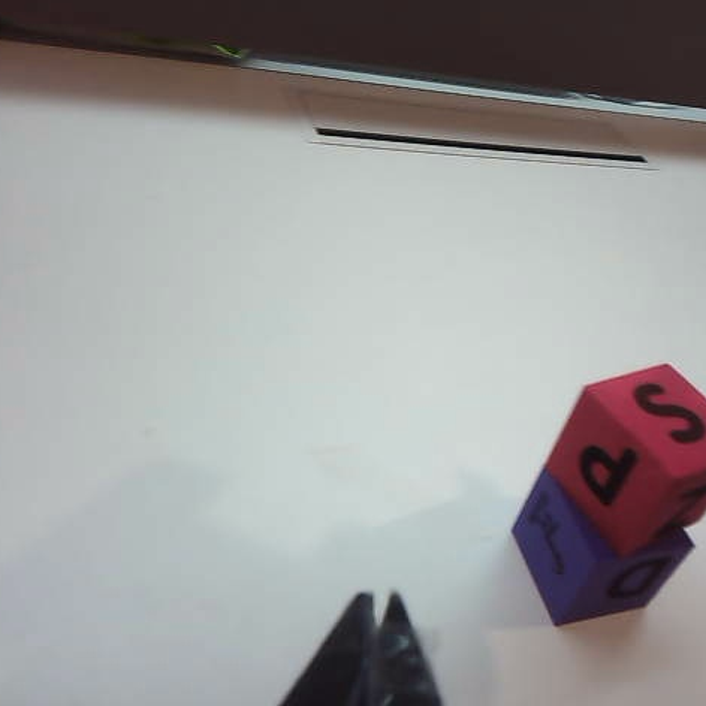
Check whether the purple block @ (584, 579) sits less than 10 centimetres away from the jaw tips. no
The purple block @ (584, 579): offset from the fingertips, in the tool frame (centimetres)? 6.6 centimetres to the right, then 14.1 centimetres down, then 13.7 centimetres forward
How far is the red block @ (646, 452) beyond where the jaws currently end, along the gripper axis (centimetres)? 14.0 centimetres
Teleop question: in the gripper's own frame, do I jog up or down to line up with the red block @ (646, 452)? down
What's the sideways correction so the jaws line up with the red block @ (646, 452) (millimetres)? 83 millimetres to the right
